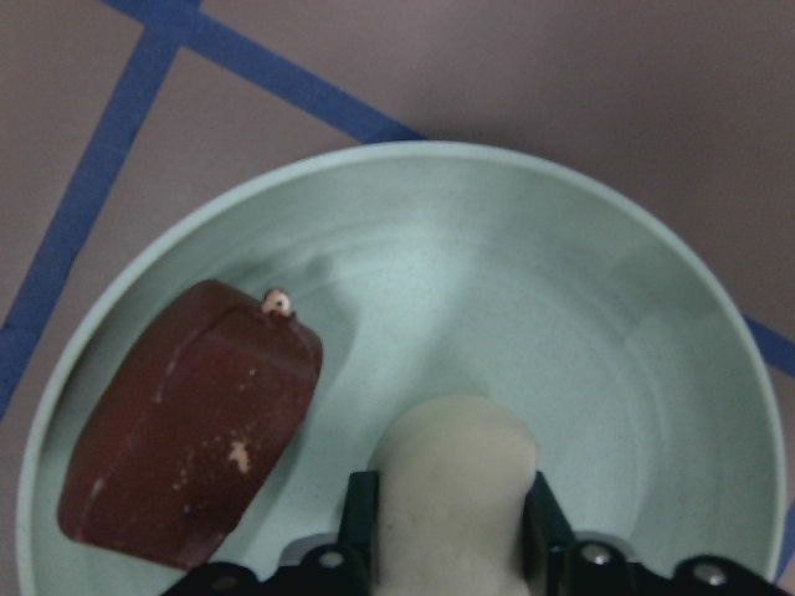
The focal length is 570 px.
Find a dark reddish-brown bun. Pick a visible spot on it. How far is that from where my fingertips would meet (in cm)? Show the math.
Where the fingertips would meet: at (445, 506), depth: about 16.0 cm
Dark reddish-brown bun: at (188, 448), depth: about 11.8 cm
Ahead = object depth - fingertip depth = 11.8 - 16.0 = -4.2 cm
Right of the fingertips: about -5.6 cm
Down from the fingertips: about -2.7 cm
Total distance = sqrt(ahead^2 + right^2 + down^2) = sqrt((-4.2)^2 + (-5.6)^2 + (-2.7)^2) = 7.5 cm
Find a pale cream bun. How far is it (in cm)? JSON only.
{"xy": [458, 477], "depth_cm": 13.6}
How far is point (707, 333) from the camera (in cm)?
15.5
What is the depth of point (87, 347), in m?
0.133
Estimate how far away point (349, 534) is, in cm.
12.4
